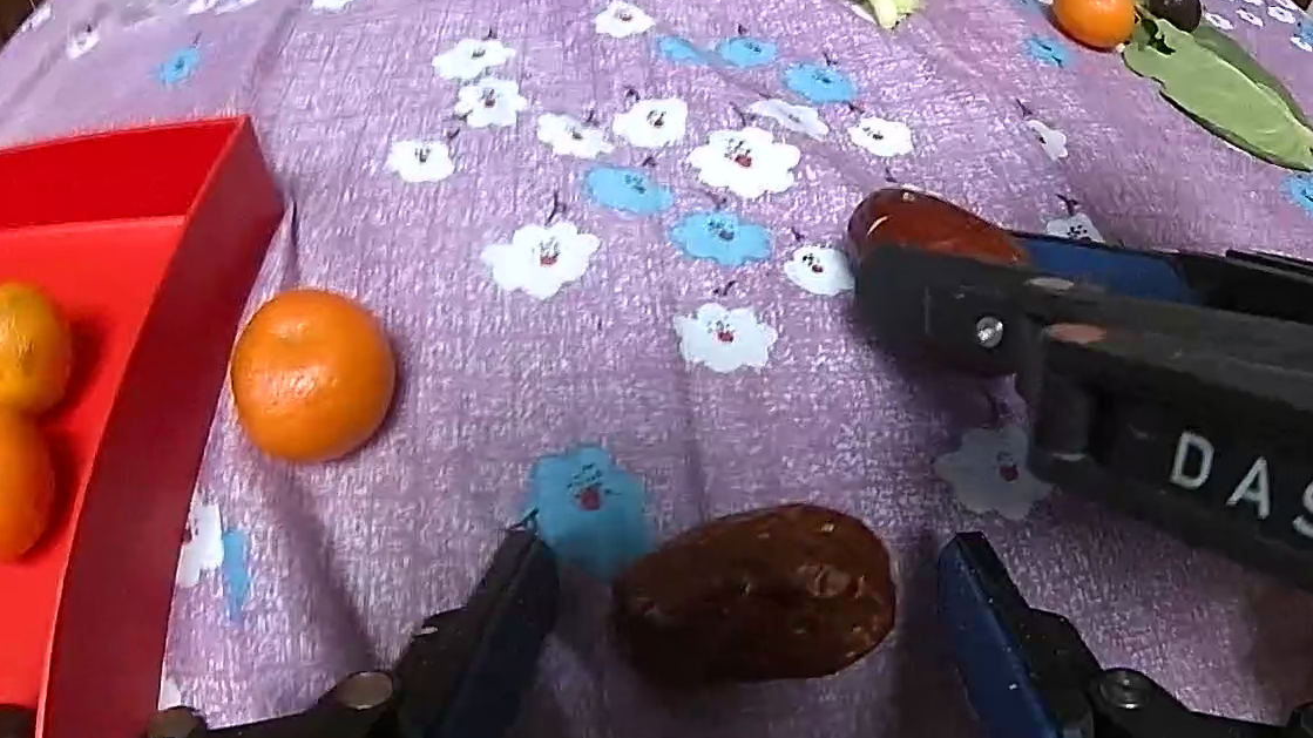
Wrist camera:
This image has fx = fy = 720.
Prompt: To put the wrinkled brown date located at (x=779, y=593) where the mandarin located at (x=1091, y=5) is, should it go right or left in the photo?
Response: Right.

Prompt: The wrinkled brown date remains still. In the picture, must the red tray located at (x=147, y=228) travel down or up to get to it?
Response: Down.

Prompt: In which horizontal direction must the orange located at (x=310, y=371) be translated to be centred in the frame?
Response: Right.

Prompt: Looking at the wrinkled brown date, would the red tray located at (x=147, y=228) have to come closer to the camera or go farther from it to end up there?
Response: Closer.

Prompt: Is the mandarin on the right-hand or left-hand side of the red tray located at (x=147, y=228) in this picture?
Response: Right.

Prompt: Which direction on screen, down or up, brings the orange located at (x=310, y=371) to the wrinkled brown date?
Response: Down.

